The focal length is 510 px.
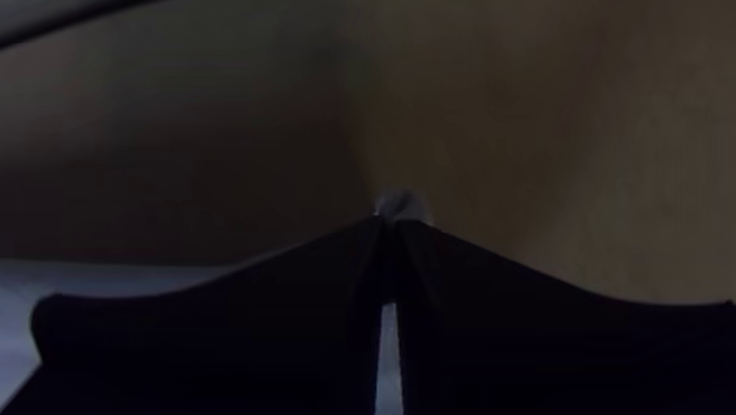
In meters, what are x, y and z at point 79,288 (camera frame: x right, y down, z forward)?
(-0.092, 0.031, 0.145)

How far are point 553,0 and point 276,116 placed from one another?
4.40 inches

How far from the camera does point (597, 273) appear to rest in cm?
16.6

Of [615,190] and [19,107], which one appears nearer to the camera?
[615,190]

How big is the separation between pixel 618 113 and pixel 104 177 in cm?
19.8

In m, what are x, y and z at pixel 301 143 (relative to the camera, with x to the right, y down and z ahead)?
(-0.023, -0.022, 0.177)

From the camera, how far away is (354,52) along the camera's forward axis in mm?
177

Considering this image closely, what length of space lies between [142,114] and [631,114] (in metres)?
0.185

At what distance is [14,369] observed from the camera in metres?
0.162

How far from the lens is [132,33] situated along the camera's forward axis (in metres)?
0.186

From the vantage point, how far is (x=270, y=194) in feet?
0.583

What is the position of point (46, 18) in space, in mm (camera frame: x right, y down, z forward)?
(-160, -83, 201)

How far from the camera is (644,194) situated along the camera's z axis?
165 mm

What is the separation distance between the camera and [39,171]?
0.188 metres

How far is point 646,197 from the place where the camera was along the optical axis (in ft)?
0.541

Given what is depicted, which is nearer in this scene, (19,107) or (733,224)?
(733,224)

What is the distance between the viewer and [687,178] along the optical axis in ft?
0.536

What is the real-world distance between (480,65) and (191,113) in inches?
4.26

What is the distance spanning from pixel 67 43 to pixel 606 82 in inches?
8.83

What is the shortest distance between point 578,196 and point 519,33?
63 millimetres
